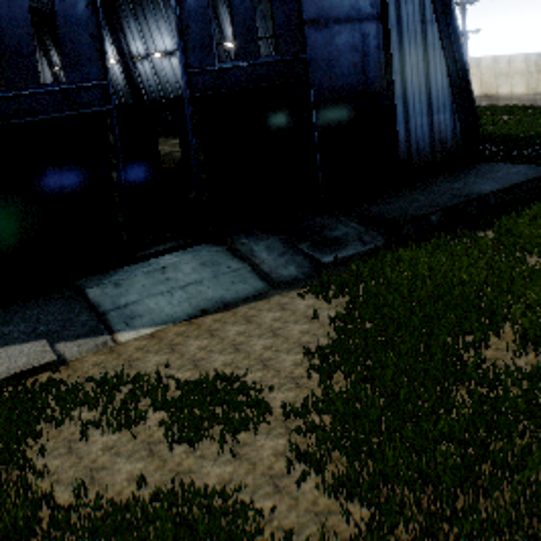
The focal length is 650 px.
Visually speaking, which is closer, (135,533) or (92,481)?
(135,533)

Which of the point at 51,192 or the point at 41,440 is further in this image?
the point at 51,192

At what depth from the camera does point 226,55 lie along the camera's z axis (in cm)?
3639

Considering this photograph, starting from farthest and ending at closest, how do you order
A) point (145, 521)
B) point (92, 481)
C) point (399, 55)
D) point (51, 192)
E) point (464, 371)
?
point (399, 55), point (51, 192), point (464, 371), point (92, 481), point (145, 521)

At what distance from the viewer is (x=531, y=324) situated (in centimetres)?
1352

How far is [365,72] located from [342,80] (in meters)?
1.07

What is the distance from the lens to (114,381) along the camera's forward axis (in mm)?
13330

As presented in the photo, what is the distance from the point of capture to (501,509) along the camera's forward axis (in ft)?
30.6

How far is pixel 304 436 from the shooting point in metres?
11.1

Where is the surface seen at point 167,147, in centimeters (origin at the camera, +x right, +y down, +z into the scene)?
(-657, -789, 4030)

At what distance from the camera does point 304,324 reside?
15.1 m

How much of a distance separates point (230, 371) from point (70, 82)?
8454 millimetres

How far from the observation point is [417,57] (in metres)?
23.5

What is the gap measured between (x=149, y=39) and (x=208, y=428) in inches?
1456

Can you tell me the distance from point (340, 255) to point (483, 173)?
881cm

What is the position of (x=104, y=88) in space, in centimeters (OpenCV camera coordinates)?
(-445, -487, 1655)

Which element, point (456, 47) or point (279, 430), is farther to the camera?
point (456, 47)

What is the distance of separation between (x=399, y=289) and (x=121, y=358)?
6556 millimetres

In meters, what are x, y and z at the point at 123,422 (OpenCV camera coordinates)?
(-2.62, 2.54, 11.93)

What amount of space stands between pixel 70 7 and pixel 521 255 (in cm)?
1302

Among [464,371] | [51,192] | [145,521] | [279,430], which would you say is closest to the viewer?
[145,521]

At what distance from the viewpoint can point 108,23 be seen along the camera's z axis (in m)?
45.3

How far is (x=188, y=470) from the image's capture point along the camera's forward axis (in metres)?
10.5
